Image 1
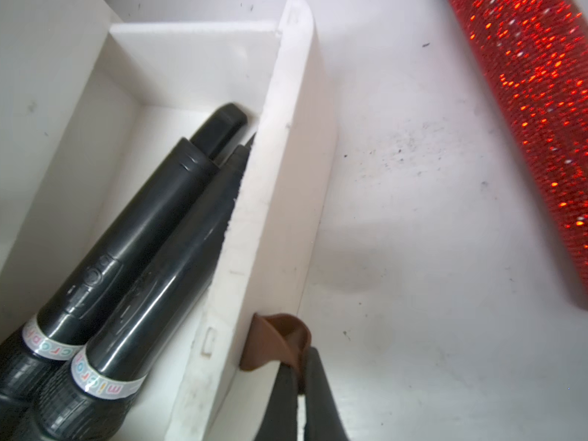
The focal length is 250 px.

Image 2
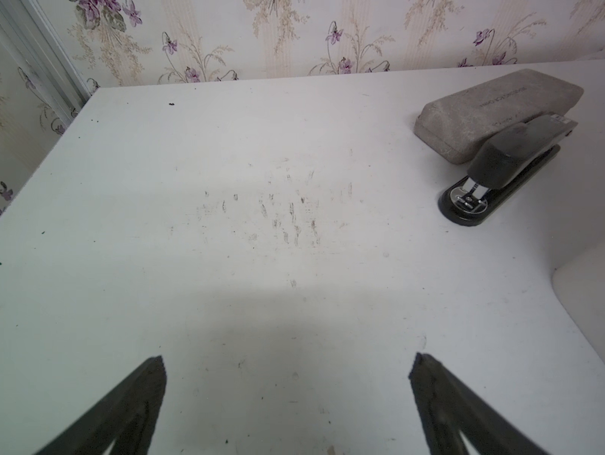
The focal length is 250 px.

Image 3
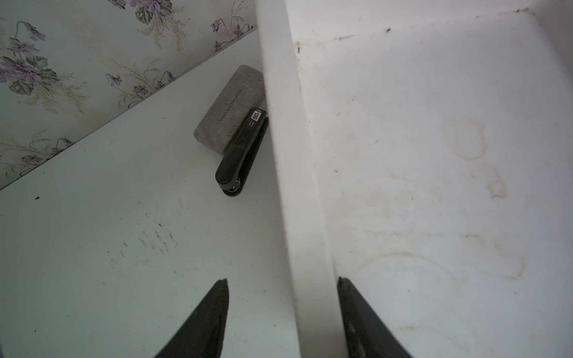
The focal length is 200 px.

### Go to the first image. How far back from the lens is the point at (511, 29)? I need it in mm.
117 mm

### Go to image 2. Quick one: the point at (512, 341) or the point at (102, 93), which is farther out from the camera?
The point at (102, 93)

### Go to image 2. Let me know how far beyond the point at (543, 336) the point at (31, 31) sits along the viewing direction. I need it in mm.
129 mm

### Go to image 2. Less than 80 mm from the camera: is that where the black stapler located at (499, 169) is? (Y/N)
N

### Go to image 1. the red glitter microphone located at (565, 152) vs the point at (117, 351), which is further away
The point at (117, 351)

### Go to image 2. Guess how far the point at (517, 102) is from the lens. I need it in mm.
263 mm

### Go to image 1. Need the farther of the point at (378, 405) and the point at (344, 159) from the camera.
The point at (344, 159)

